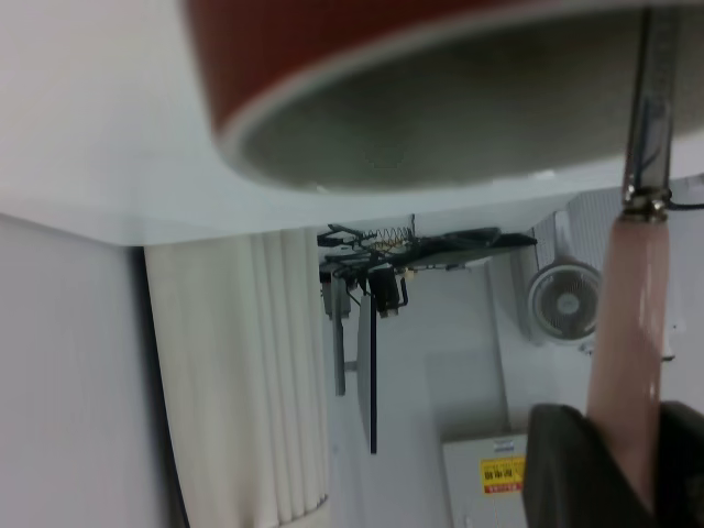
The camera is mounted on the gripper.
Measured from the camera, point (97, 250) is 69.3 centimetres away.
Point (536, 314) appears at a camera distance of 266.0 centimetres.
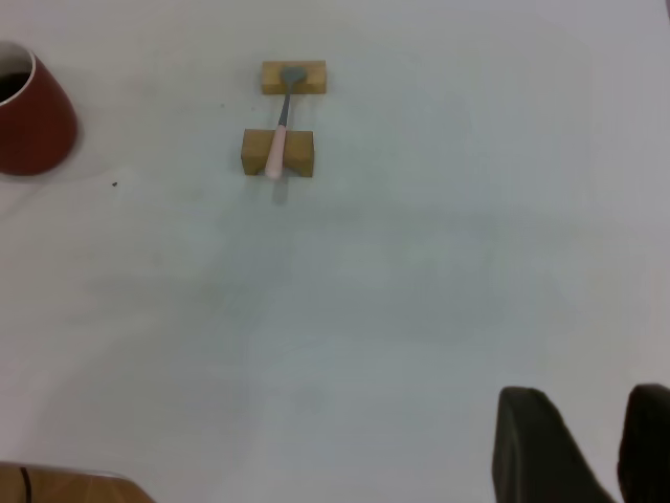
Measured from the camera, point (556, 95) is 60.9 centimetres away.
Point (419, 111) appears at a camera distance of 60.2 centimetres.
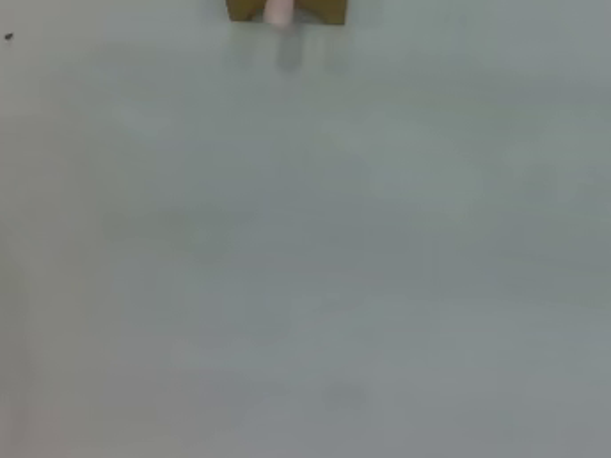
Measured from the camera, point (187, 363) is 48.9 centimetres away.
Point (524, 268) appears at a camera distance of 49.7 centimetres.
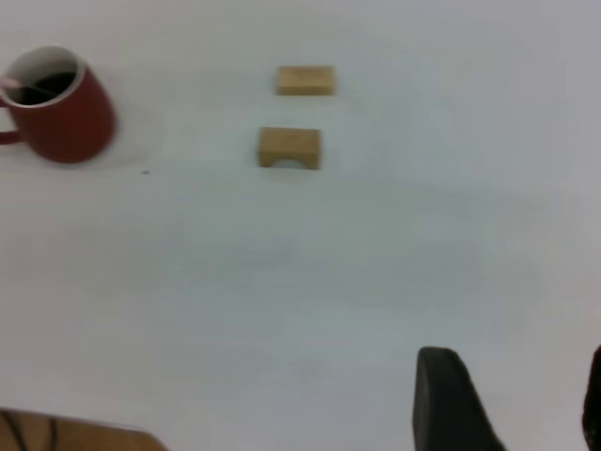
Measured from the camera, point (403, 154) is 57.6 centimetres away.
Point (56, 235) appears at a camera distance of 54.7 centimetres.
